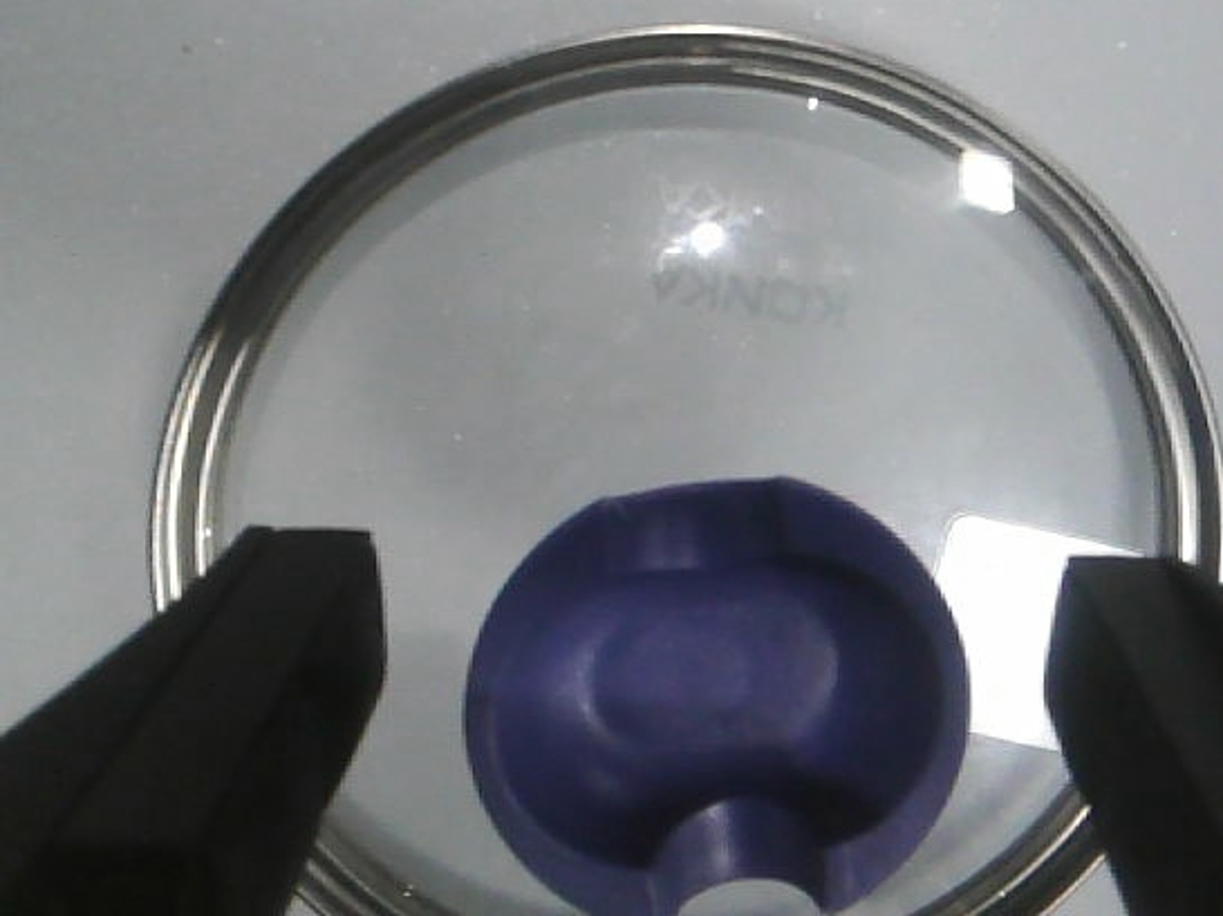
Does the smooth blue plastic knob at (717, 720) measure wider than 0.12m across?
nope
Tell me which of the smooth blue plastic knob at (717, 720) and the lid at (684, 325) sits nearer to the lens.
smooth blue plastic knob
